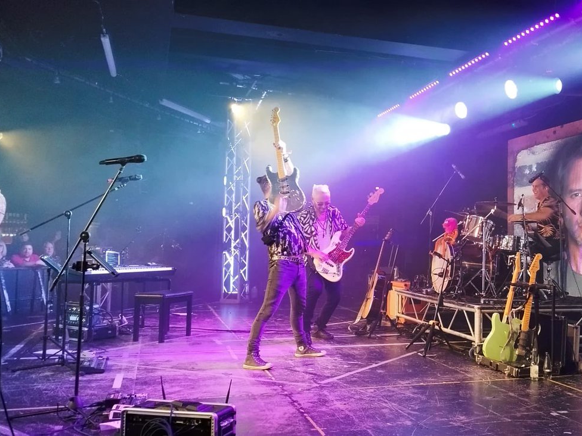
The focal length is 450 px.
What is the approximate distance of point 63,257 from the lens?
34.9 ft

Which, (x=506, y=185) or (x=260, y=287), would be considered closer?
(x=506, y=185)

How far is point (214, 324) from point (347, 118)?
6625 millimetres

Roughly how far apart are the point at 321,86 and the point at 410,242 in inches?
175

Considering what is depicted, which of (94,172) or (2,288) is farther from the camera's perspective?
(94,172)

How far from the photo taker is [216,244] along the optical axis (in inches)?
495

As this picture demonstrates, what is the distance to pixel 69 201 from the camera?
11846 mm

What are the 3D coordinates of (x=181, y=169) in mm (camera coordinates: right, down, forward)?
(-3161, -1404, 12924)

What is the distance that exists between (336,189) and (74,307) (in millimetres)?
7448

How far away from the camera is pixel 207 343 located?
6135 millimetres

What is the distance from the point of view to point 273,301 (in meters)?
4.76

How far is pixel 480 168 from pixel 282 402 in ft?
27.6

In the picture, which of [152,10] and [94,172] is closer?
[152,10]

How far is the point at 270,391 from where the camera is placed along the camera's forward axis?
4066 millimetres

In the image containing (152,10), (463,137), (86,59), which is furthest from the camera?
(463,137)

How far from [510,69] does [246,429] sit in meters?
6.72

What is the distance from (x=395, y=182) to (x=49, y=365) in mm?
8949

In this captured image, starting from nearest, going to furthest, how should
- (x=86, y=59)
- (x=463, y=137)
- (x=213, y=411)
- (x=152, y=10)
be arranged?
(x=213, y=411) < (x=152, y=10) < (x=86, y=59) < (x=463, y=137)

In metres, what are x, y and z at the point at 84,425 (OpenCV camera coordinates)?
(-1.47, 1.49, 3.21)

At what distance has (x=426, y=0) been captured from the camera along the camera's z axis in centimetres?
640

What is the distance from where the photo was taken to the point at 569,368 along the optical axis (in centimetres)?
493

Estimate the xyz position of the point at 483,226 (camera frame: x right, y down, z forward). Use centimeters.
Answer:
(294, 12, 675)

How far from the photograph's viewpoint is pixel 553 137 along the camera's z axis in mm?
8287
